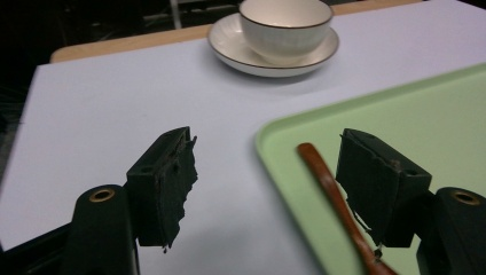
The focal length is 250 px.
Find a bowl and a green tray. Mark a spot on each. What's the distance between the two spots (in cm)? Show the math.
Bowl: at (297, 37), depth: about 28.1 cm
Green tray: at (425, 115), depth: about 27.8 cm
Offset in the image plane: about 16.9 cm
Depth offset = 28.1 - 27.8 = 0.3 cm
Straight-line distance = sqrt(offset in the image plane^2 + depth offset^2) = sqrt(16.9^2 + 0.3^2) = 16.9 cm
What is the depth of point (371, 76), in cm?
33.6
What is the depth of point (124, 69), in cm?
34.2
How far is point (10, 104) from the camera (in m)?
1.153
